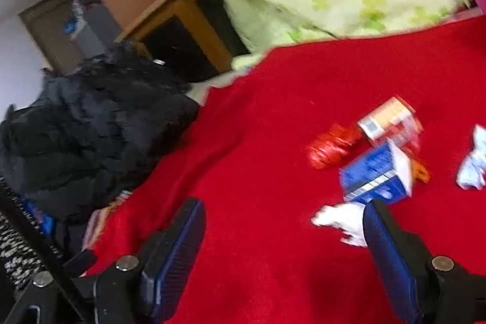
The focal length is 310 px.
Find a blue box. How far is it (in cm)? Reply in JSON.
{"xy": [377, 175], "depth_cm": 37.5}
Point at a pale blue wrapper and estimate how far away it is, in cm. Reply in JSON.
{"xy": [482, 158], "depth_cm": 32.9}
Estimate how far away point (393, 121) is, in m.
0.45
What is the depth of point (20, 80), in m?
3.12
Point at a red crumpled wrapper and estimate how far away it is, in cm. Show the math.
Pixel: (329, 148)
Opposite edges: (312, 167), (357, 127)
Apparent span = sqrt((357 - 312)**2 + (167 - 127)**2) = 60 px
Physical span ~ 10.4 cm
Distance = focal length * physical span / apparent span = 310 * 10.4 / 60 = 53.7 cm
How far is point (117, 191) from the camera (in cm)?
71.1
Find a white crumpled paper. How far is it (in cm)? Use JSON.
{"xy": [342, 219], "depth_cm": 37.0}
